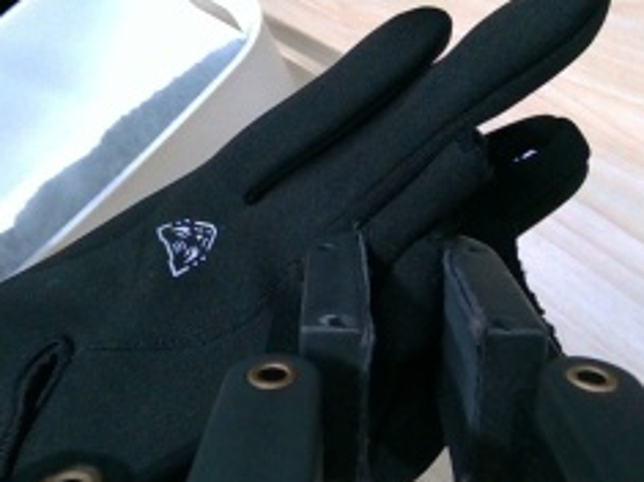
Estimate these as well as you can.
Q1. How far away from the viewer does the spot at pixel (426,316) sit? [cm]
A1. 8.9 centimeters from the camera.

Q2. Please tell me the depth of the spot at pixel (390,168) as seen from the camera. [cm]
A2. About 10.8 centimeters.

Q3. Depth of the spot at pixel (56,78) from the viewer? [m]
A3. Close to 0.415 meters.

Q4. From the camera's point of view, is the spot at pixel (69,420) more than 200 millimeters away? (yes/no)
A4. No

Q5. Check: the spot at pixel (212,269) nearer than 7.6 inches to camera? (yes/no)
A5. Yes

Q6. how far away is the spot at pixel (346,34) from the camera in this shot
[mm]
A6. Approximately 405 millimeters.

